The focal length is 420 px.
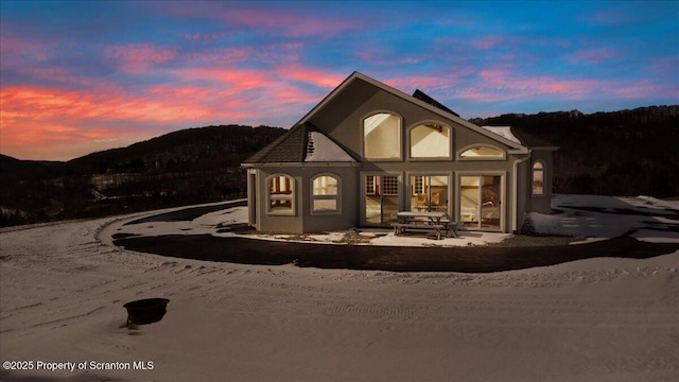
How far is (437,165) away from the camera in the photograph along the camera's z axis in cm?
1593

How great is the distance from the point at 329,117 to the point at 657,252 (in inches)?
466

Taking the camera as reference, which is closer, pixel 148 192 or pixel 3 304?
pixel 3 304

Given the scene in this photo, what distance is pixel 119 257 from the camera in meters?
12.1

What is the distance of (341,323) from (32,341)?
4.84 metres

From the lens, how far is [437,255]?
11547 millimetres

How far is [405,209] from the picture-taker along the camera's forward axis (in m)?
16.3

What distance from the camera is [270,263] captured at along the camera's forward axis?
10.9 m

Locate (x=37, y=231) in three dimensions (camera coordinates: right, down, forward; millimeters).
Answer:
(-13190, 1785, 18375)

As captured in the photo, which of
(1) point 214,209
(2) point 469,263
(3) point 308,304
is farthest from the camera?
(1) point 214,209

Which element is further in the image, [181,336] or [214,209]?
[214,209]

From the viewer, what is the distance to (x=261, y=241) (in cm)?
1430

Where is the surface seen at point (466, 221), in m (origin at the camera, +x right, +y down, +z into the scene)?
(4.86, 1.16, 16.11)

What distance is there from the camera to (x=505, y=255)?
11.4 metres

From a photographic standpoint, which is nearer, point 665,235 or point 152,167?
point 665,235

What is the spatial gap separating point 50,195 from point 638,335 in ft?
207

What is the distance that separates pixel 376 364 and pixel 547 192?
63.3ft

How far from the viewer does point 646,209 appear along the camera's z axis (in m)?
23.8

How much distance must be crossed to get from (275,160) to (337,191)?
2.67m

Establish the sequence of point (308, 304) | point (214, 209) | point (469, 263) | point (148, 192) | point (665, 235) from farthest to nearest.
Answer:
point (148, 192)
point (214, 209)
point (665, 235)
point (469, 263)
point (308, 304)

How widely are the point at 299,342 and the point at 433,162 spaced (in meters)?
11.1

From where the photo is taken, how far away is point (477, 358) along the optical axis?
555cm

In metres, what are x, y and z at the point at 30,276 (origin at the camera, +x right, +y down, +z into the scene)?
(-7.62, 2.10, 10.36)
